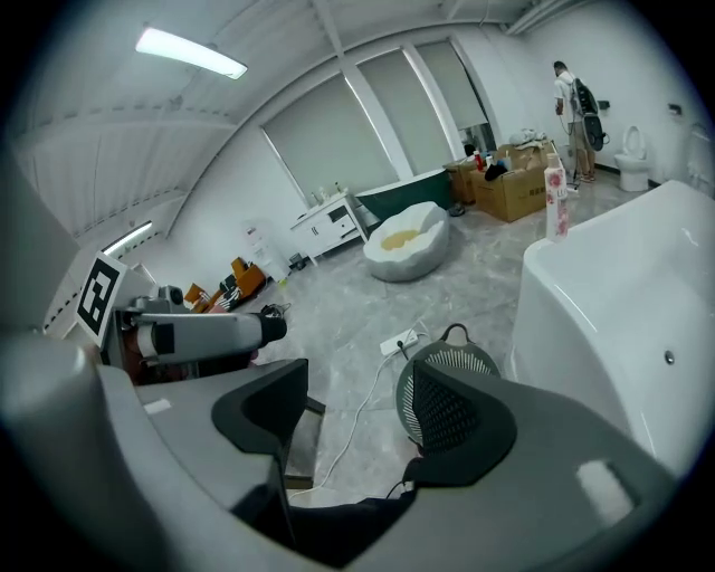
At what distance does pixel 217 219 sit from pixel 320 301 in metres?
3.060

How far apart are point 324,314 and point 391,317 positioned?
0.695 m

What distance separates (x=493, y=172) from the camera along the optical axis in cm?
113.5

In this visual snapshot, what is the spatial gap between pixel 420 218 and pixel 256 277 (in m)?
3.333

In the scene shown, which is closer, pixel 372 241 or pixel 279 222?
pixel 372 241

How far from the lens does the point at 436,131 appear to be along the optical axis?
1.958 metres

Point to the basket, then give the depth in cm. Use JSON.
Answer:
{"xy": [457, 359], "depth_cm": 54.4}

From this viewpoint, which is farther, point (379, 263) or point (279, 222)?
point (279, 222)

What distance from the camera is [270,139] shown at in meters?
2.116

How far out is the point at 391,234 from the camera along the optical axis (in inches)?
65.50

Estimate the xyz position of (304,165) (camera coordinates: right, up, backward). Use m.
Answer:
(-0.882, 1.829, -2.377)

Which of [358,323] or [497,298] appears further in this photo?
[358,323]

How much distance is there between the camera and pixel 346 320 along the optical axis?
52.90 inches

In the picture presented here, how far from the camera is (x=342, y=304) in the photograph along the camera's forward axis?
1541 millimetres

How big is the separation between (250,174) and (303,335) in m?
2.844

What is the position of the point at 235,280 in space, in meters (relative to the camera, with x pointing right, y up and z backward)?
(-2.982, -0.054, -3.551)

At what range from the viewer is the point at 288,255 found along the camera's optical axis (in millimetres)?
3175

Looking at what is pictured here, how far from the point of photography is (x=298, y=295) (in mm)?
2178
